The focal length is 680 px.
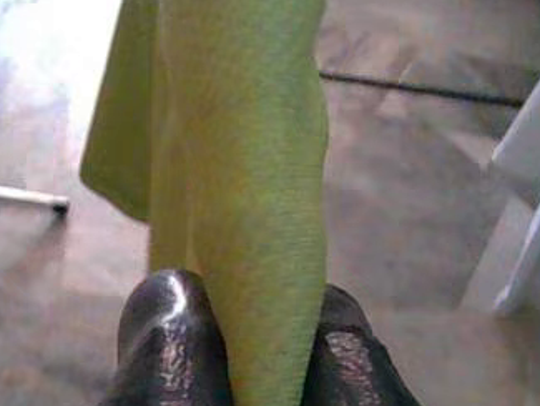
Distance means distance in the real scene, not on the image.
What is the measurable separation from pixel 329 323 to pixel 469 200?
124.8cm

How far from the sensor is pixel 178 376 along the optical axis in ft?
0.21

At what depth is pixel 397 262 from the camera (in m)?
1.14

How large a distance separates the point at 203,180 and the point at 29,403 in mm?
882

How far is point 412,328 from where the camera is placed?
103.6 cm

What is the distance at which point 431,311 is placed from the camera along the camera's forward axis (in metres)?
1.07

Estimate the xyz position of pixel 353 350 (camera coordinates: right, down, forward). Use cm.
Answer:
(0.9, 1.5, 7.1)

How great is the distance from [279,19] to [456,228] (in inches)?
46.47

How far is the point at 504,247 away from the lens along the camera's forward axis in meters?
1.20

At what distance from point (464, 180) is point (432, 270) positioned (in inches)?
9.93

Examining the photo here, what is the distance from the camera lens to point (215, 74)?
0.256 ft

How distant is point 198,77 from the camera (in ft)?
0.26

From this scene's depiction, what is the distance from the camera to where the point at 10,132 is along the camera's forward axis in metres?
1.24

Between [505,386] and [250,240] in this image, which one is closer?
[250,240]

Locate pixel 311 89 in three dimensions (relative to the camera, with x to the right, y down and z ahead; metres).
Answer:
(0.005, -0.013, 0.082)

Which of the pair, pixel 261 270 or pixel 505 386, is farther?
pixel 505 386

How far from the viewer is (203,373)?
0.07 meters

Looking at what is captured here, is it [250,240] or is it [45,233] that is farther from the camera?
[45,233]

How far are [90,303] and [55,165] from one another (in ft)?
1.06

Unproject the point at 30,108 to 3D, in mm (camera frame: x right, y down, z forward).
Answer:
(-466, -184, 1294)
